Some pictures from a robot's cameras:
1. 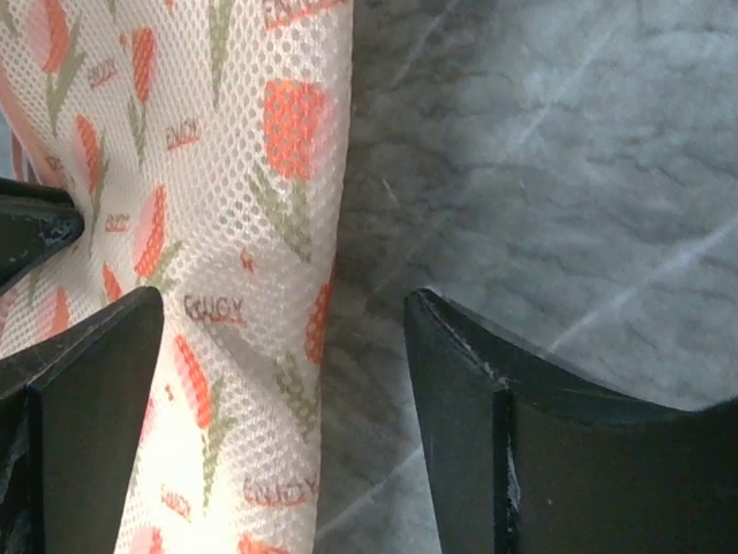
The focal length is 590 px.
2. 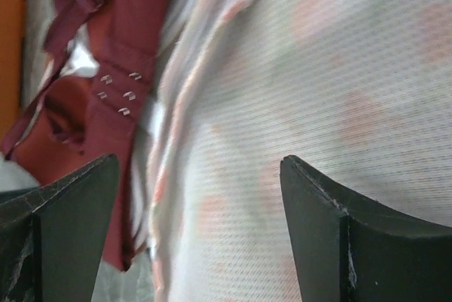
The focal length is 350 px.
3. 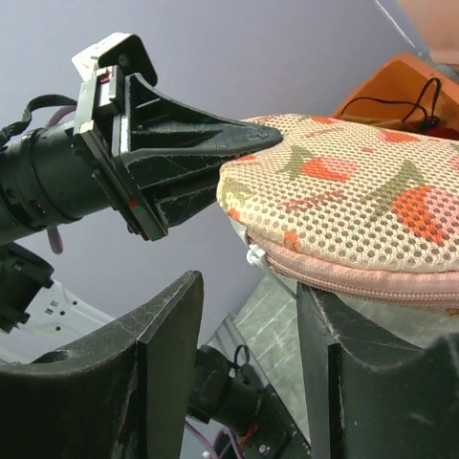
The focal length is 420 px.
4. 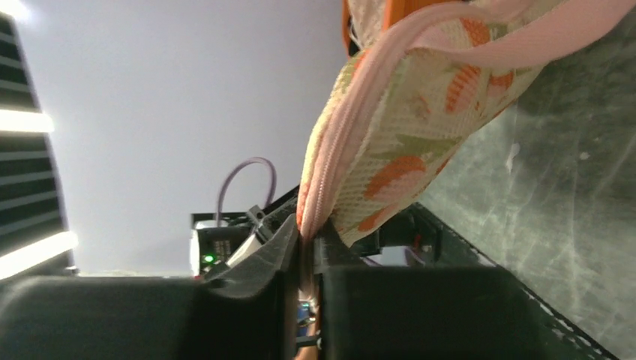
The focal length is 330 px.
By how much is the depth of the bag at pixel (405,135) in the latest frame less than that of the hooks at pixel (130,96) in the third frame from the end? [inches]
4.0
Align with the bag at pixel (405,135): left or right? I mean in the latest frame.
right
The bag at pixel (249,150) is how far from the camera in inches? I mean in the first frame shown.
5.3
